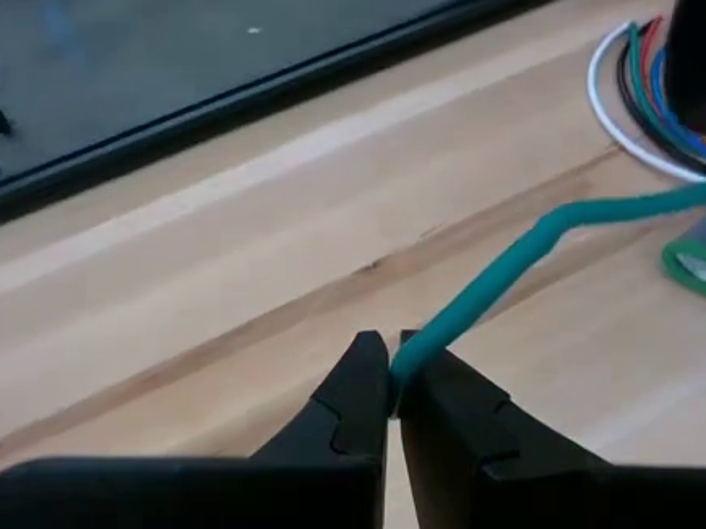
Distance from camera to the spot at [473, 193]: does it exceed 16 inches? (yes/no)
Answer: no
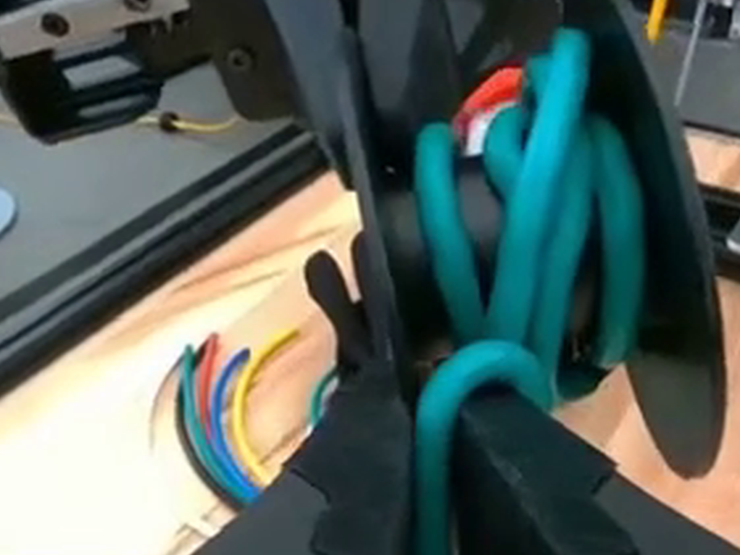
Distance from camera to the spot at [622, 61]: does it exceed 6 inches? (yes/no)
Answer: no
